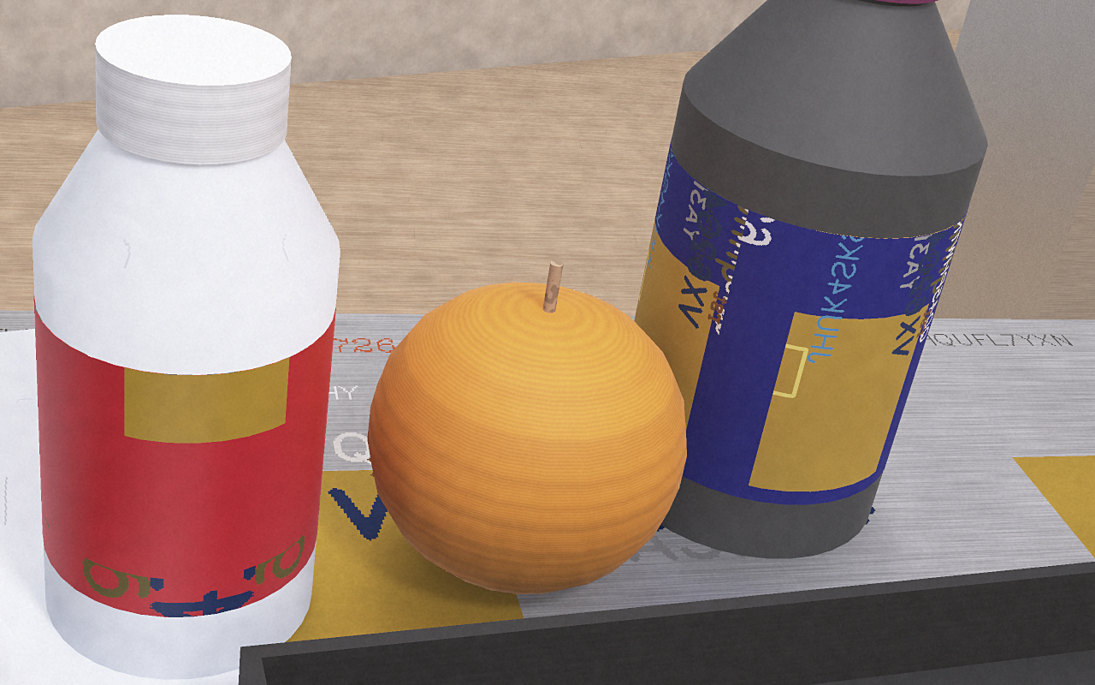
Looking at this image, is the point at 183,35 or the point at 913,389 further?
the point at 913,389

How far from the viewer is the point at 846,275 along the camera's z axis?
0.288 meters

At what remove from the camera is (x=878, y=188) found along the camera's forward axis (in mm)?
279

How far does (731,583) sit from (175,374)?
13.5 cm

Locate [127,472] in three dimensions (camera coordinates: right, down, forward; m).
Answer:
(-0.069, 0.021, 0.244)

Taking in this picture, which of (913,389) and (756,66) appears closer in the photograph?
(756,66)

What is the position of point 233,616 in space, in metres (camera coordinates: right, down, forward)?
(-0.056, 0.049, 0.265)

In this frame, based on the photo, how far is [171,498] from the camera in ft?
0.810

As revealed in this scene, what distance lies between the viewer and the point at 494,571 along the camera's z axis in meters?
0.279

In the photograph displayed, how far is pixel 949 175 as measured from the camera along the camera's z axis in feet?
0.932

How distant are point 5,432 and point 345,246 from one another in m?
2.079

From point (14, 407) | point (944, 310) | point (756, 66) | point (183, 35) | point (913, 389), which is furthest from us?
point (944, 310)

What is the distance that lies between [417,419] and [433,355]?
13mm

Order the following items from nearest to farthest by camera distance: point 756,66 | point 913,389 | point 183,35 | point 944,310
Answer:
point 183,35
point 756,66
point 913,389
point 944,310

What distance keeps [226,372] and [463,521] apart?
5.8cm

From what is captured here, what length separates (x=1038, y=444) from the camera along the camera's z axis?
38.2 centimetres

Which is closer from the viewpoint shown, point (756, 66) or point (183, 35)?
point (183, 35)

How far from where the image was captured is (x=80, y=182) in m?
0.235

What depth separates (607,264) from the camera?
8.085 feet

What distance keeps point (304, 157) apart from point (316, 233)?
2456 millimetres

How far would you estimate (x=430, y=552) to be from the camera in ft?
0.935

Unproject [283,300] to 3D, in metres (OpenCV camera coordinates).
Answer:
(-0.042, -0.007, 0.237)

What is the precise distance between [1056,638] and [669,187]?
0.399ft
